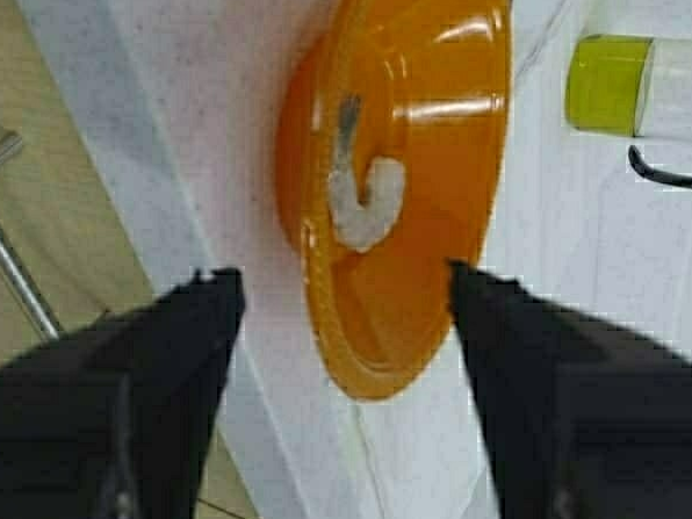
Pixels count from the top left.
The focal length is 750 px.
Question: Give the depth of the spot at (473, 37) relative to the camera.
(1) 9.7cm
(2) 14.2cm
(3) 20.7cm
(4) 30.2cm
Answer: (4)

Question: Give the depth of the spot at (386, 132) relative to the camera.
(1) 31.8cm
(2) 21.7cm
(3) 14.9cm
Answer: (1)

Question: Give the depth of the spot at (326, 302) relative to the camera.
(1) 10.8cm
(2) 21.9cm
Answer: (2)

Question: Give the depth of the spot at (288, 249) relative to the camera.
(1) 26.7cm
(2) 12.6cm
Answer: (1)

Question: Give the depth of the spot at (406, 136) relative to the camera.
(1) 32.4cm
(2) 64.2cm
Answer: (1)

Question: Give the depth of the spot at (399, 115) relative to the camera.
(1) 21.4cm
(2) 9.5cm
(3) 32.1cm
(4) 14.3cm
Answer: (3)

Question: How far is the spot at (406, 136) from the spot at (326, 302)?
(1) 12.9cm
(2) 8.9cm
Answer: (1)

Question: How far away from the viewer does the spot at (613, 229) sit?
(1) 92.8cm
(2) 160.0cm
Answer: (1)

